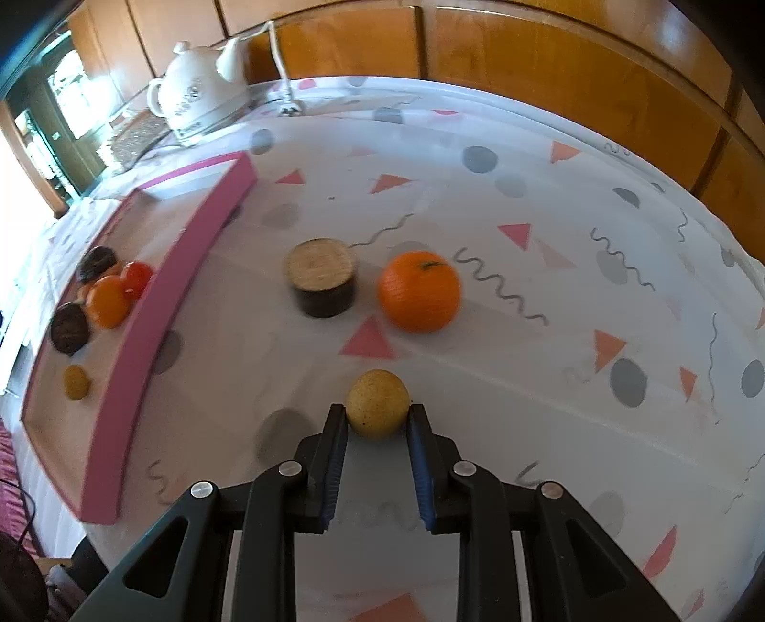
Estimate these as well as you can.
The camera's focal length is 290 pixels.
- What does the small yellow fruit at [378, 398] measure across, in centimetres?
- Best guess: 2.5 centimetres.
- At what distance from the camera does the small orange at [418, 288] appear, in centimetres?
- The depth is 12.5 centimetres.
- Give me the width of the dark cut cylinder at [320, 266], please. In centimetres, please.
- Looks like 3.3 centimetres.
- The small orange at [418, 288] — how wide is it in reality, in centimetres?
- Close to 3.8 centimetres.
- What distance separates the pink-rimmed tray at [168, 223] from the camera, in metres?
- It's roughly 0.215 metres from the lens.
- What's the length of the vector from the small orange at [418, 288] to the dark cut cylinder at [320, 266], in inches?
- Looks like 2.0 inches.
